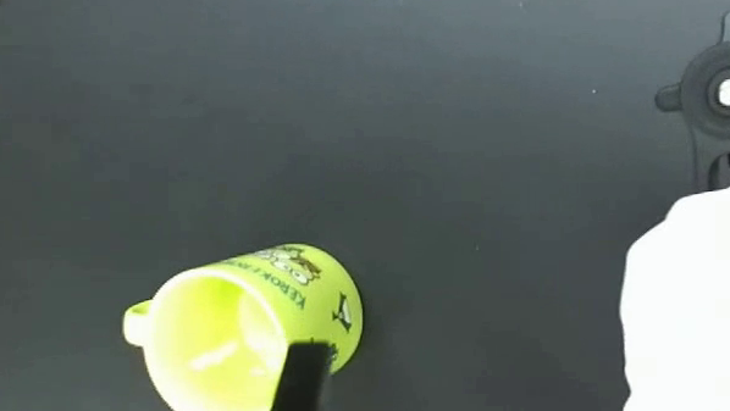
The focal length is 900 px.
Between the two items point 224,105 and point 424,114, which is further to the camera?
point 224,105

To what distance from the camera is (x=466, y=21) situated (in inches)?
19.10

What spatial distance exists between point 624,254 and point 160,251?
29.5 cm

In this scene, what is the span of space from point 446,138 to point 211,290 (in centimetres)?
15.2

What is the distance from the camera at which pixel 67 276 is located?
620 millimetres

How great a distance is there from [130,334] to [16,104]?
0.678 ft

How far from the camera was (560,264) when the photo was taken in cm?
47.9

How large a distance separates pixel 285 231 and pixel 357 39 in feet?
0.401

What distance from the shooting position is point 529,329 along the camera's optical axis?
0.491m

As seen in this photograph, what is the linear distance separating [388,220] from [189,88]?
15.1 cm

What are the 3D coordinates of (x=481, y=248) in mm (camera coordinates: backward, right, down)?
(-496, 65, 24)

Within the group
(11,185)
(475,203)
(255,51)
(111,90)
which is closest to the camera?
(475,203)

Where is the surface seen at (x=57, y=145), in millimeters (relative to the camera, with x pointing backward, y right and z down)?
(-609, -203, -39)

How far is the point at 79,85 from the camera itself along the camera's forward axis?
0.595 meters

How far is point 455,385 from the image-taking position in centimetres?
51.3

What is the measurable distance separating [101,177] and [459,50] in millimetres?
257

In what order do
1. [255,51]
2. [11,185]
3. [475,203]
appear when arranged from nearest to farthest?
1. [475,203]
2. [255,51]
3. [11,185]

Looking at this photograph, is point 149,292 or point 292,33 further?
point 149,292

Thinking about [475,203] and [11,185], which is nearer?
[475,203]

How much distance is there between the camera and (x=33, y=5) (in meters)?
0.602

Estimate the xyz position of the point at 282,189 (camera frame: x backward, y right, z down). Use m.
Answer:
(-0.544, -0.049, -0.009)

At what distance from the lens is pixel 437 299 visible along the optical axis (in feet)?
1.678

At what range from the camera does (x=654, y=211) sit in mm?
456
